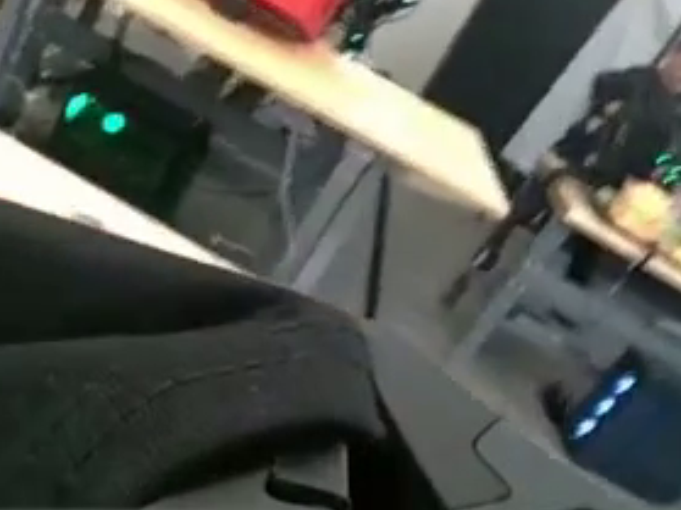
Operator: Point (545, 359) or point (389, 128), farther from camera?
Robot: Point (545, 359), it's more distant.
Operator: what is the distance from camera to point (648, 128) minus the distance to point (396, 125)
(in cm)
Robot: About 93 cm further away.
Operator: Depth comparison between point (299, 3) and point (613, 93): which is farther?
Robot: Point (613, 93) is more distant.
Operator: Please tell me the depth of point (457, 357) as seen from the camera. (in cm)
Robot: Maybe 342 cm.
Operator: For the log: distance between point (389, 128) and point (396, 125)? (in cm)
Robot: Looks like 8 cm.
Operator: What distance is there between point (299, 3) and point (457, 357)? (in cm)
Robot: About 179 cm.
